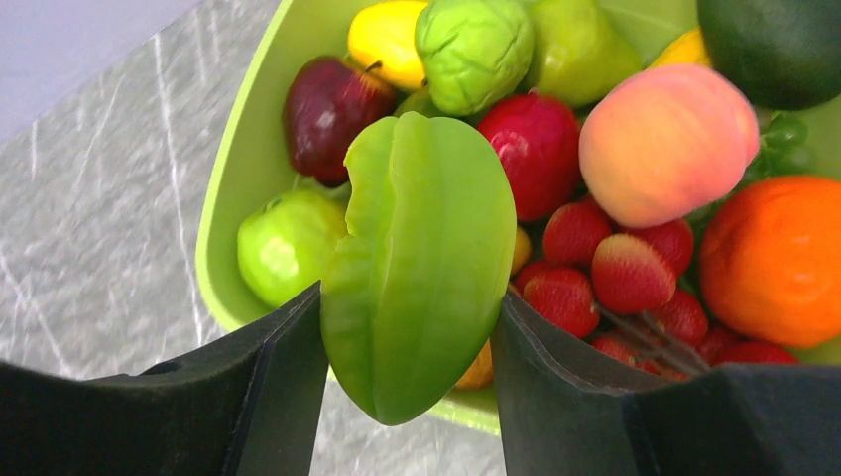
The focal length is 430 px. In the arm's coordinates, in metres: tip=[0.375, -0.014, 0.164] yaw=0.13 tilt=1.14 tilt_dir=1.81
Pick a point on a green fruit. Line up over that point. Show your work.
Green fruit: pixel (421, 248)
Going straight down, the gripper lands at: (411, 290)
Gap right in the picture ≈ 0.013 m
Gap up in the picture ≈ 0.006 m
Picture right, in the arm's axes = (cos(yaw), sin(yaw)) = (cos(0.13), sin(0.13)) = (0.992, 0.130)
Picture up, in the arm's axes = (-sin(yaw), cos(yaw)) = (-0.130, 0.992)
Move = gap right · picture right + gap up · picture up = 0.013 · (0.992, 0.130) + 0.006 · (-0.130, 0.992) = (0.012, 0.008) m
Target = tip + move = (0.375, -0.014) + (0.012, 0.008) = (0.387, -0.006) m
Length of the move = √(0.012² + 0.008²) = 0.014 m
Already lined up (within 0.02 m)? 0.014 < 0.02, so yes
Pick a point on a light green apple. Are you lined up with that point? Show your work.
Light green apple: pixel (283, 248)
Going straight down, the gripper lands at: (411, 290)
Gap right in the picture ≈ -0.099 m
Gap up in the picture ≈ 0.037 m
Picture right, in the arm's axes = (cos(yaw), sin(yaw)) = (cos(0.13), sin(0.13)) = (0.992, 0.130)
Picture up, in the arm's axes = (-sin(yaw), cos(yaw)) = (-0.130, 0.992)
Move = gap right · picture right + gap up · picture up = -0.099 · (0.992, 0.130) + 0.037 · (-0.130, 0.992) = (-0.103, 0.024) m
Target = tip + move = (0.375, -0.014) + (-0.103, 0.024) = (0.272, 0.010) m
Length of the move = √((-0.103)² + 0.024²) = 0.106 m
Lined up (within 0.02 m)? 0.106 ≥ 0.02, so no
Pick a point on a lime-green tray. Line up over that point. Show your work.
Lime-green tray: pixel (221, 228)
Going straight down, the gripper lands at: (411, 290)
Gap right in the picture ≈ -0.145 m
Gap up in the picture ≈ 0.052 m
Picture right, in the arm's axes = (cos(yaw), sin(yaw)) = (cos(0.13), sin(0.13)) = (0.992, 0.130)
Picture up, in the arm's axes = (-sin(yaw), cos(yaw)) = (-0.130, 0.992)
Move = gap right · picture right + gap up · picture up = -0.145 · (0.992, 0.130) + 0.052 · (-0.130, 0.992) = (-0.151, 0.033) m
Target = tip + move = (0.375, -0.014) + (-0.151, 0.033) = (0.224, 0.019) m
Length of the move = √((-0.151)² + 0.033²) = 0.155 m
Already lined up (within 0.02 m)? 0.155 ≥ 0.02, so no
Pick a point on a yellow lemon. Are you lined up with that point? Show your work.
Yellow lemon: pixel (382, 40)
Going straight down, the gripper lands at: (411, 290)
Gap right in the picture ≈ -0.050 m
Gap up in the picture ≈ 0.185 m
Picture right, in the arm's axes = (cos(yaw), sin(yaw)) = (cos(0.13), sin(0.13)) = (0.992, 0.130)
Picture up, in the arm's axes = (-sin(yaw), cos(yaw)) = (-0.130, 0.992)
Move = gap right · picture right + gap up · picture up = -0.050 · (0.992, 0.130) + 0.185 · (-0.130, 0.992) = (-0.074, 0.177) m
Target = tip + move = (0.375, -0.014) + (-0.074, 0.177) = (0.301, 0.163) m
Length of the move = √((-0.074)² + 0.177²) = 0.192 m
Lined up (within 0.02 m)? 0.192 ≥ 0.02, so no
